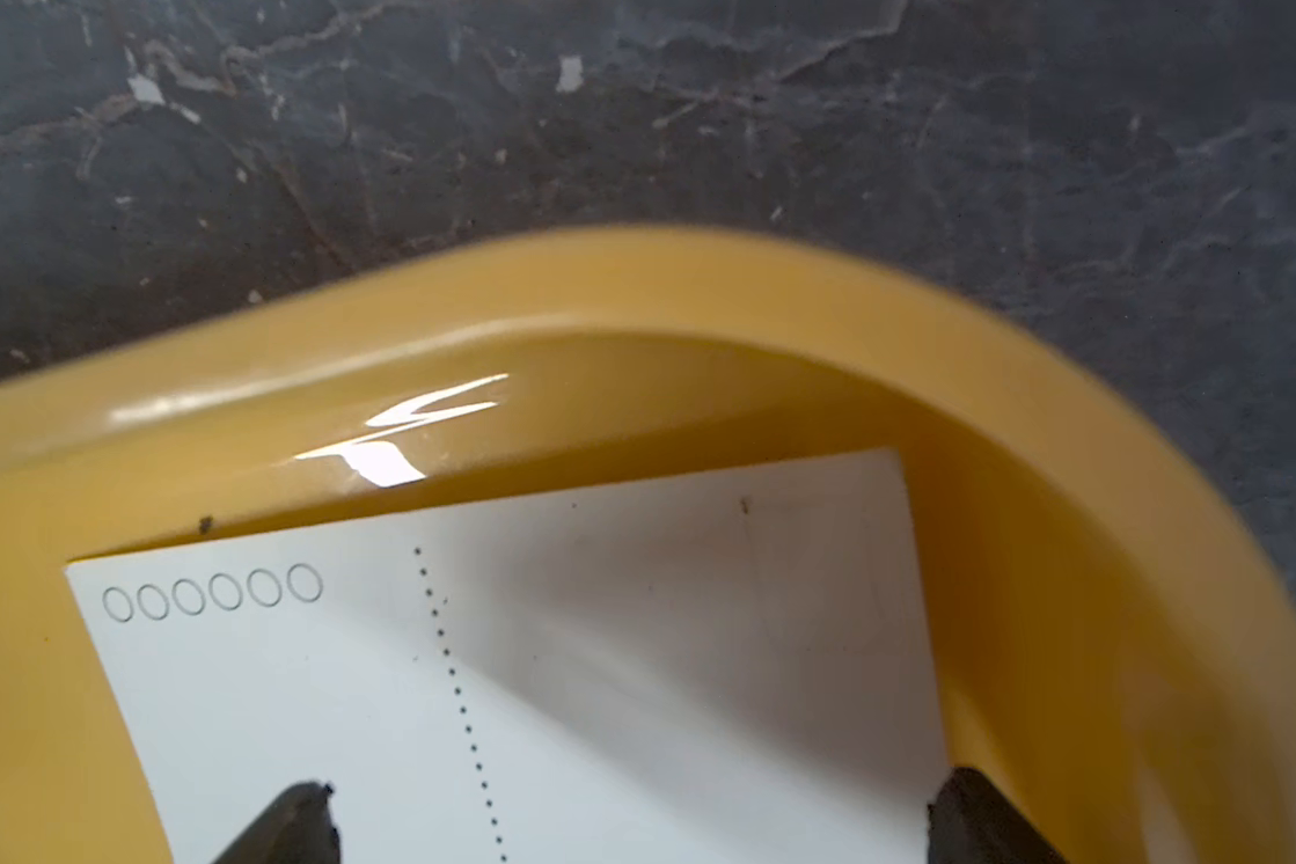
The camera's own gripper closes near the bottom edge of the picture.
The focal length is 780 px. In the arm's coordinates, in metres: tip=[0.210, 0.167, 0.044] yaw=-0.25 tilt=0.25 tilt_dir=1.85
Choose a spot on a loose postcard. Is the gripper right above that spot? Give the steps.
Loose postcard: at (609, 693)
Spot straight below the gripper: (649, 700)
Offset right in the picture ≈ -0.006 m
Offset up in the picture ≈ 0.000 m
Picture right, in the arm's axes = (cos(yaw), sin(yaw)) = (cos(-0.25), sin(-0.25)) = (0.969, -0.247)
Picture up, in the arm's axes = (-sin(yaw), cos(yaw)) = (0.247, 0.969)
Move = offset right × picture right + offset up × picture up = -0.006 × (0.969, -0.247) + 0.000 × (0.247, 0.969) = (-0.006, 0.001) m
Goal = tip + move = (0.210, 0.167) + (-0.006, 0.001) = (0.204, 0.168) m
Distance to move = √((-0.006)² + 0.001²) = 0.006 m
Lined up (within 0.02 m)? 0.006 < 0.02, so yes
